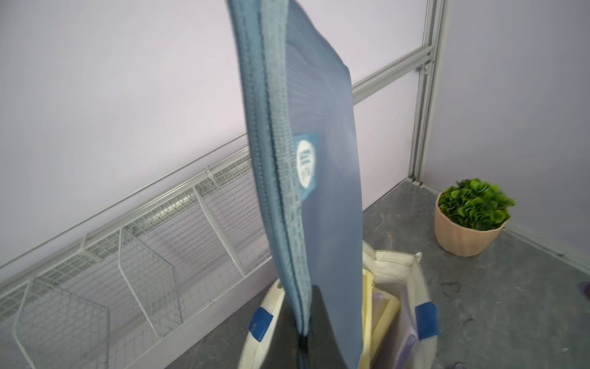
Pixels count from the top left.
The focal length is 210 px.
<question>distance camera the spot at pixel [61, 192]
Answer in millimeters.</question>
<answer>278 millimeters</answer>
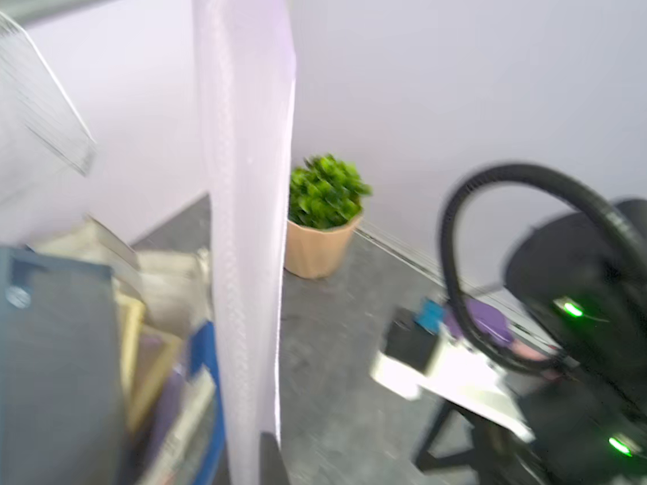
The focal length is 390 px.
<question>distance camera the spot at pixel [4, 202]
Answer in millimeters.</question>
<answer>410 millimeters</answer>
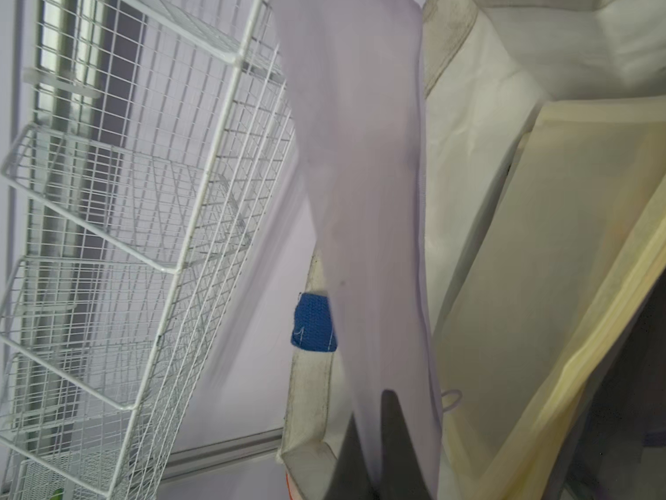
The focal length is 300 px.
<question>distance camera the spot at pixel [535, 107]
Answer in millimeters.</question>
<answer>191 millimeters</answer>
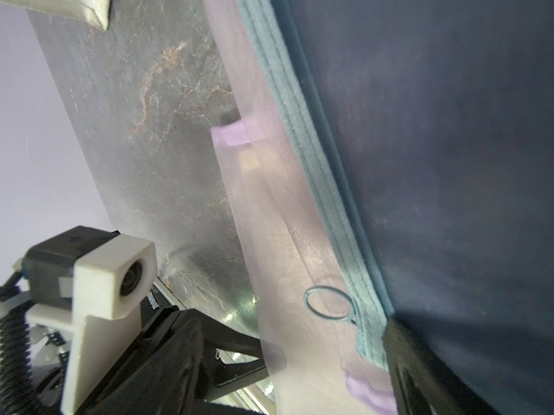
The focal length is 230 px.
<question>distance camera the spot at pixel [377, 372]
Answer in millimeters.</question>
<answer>109 millimeters</answer>
